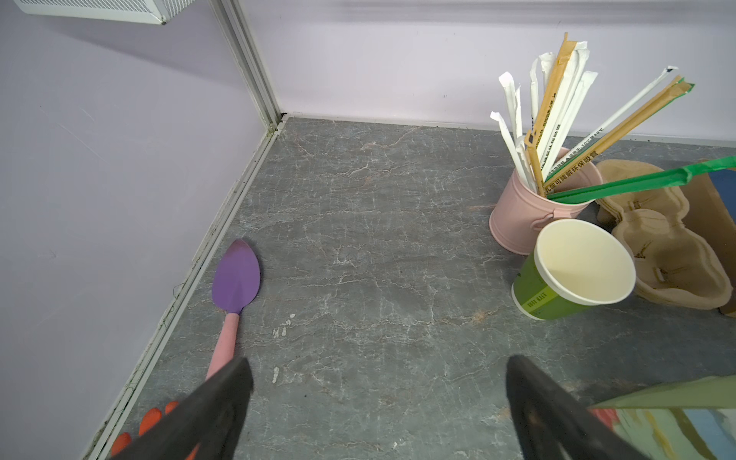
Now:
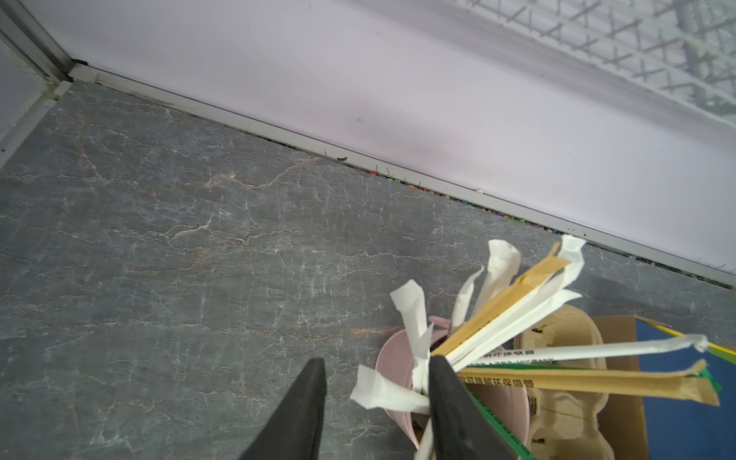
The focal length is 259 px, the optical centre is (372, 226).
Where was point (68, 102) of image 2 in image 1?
[288, 127]
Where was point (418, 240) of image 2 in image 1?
[501, 157]
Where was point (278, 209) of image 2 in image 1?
[404, 154]
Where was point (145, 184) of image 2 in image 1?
[330, 153]
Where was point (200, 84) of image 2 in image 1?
[350, 102]
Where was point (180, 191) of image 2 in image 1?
[348, 154]
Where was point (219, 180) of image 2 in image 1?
[367, 146]
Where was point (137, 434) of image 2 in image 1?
[355, 259]
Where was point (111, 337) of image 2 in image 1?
[331, 219]
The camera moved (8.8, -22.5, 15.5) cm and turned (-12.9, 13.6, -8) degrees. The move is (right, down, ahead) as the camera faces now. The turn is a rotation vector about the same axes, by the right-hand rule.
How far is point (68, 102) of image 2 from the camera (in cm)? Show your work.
Match in image 1: (288, 127)
Lens distortion: small, but non-square pixels can throw off triangulation
Depth ~ 31.1 cm
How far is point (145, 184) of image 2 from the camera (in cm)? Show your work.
Match in image 1: (330, 153)
Lens distortion: small
Corrected for the turn = (330, 153) rotated by (12.9, -13.6, 8) degrees = (272, 65)
Disparity in x = 272 - 145 = 127 px
Pixels from centre = 272 - 372 = -100 px
Depth = (focal length * move right - pixels from centre * move ahead) / disparity = (259 * 8.8 - (-100) * 15.5) / 127 = (2279.2 - (-1550)) / 127 = 3829.2 / 127 = 30.2 cm
